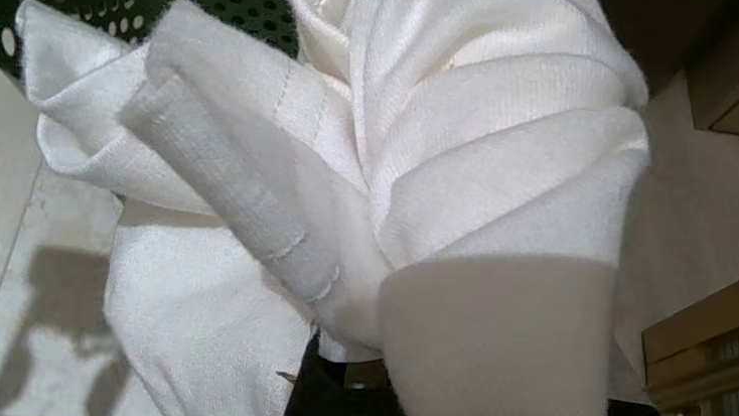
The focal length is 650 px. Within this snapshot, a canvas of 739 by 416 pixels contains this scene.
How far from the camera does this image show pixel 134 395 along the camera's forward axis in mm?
646

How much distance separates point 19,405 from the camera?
2.071 feet

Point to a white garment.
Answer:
[445,126]

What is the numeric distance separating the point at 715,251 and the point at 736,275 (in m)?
0.036

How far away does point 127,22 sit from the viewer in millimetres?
660

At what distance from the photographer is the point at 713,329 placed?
59.0 centimetres

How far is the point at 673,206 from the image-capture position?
2.590 ft

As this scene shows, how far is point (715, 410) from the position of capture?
0.605m

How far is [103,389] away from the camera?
645 millimetres

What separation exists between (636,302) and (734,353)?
15.5 centimetres

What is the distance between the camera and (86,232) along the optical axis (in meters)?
0.709

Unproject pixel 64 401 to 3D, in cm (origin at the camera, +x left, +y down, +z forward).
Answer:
(29.5, 18.7, 63.7)

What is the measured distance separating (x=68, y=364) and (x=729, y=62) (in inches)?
31.93

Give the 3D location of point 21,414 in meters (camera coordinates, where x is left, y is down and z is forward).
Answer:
(0.333, 0.198, 0.629)

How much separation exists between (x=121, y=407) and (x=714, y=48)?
0.795 metres
